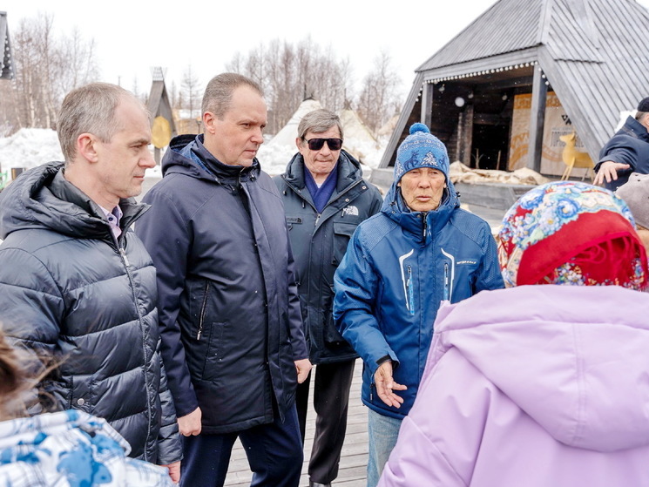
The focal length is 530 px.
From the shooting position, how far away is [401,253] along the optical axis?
2121 millimetres

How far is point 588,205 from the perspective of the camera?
3.91 feet

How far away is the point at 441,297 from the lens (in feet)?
6.86

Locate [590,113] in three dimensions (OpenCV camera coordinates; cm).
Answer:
(598, -292, 1203)

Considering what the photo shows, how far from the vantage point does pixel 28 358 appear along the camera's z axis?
4.10 feet

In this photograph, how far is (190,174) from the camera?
219cm

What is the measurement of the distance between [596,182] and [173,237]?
2.84 meters

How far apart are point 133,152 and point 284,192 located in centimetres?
149

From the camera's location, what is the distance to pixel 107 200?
5.63 feet

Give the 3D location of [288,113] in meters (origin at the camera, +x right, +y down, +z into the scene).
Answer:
(-3.51, -12.75, 52.44)

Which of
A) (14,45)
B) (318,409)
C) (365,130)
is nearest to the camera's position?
(318,409)

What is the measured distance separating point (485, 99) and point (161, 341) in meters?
19.3

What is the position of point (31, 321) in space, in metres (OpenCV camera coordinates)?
(-0.75, 0.20, 1.37)

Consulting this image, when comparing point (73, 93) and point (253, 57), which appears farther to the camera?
point (253, 57)

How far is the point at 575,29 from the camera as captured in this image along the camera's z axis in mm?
14010

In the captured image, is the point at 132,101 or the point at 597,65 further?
the point at 597,65

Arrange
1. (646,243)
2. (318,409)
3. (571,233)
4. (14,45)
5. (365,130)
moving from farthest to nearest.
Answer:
(14,45)
(365,130)
(318,409)
(646,243)
(571,233)

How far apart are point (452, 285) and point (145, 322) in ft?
3.81

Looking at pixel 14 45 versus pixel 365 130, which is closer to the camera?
pixel 365 130

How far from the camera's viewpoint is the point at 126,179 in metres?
1.70

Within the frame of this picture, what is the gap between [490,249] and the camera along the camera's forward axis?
7.23 ft

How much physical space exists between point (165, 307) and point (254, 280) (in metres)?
0.37

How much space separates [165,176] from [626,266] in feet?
5.77
